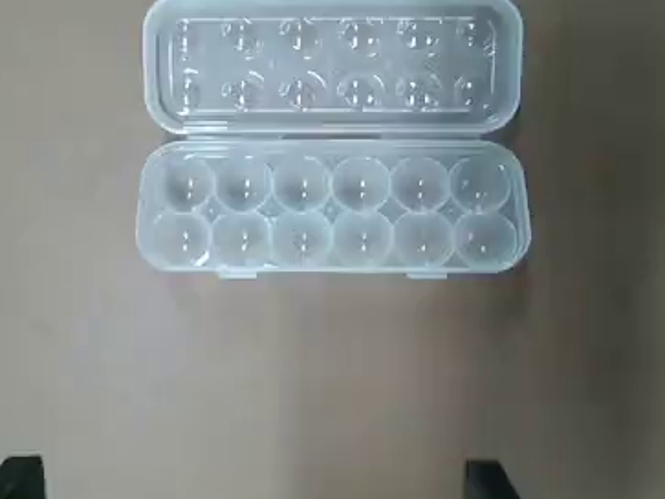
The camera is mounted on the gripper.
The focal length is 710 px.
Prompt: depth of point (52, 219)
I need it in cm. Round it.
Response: Somewhere near 60 centimeters.

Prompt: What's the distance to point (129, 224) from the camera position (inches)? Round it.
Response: 24 inches, roughly.

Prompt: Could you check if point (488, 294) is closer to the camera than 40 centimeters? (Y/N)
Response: N

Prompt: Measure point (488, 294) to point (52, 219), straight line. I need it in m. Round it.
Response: Roughly 0.38 meters in a straight line.

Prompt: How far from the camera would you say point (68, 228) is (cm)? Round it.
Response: I'd estimate 60 centimeters.

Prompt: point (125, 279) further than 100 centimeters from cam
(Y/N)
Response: N

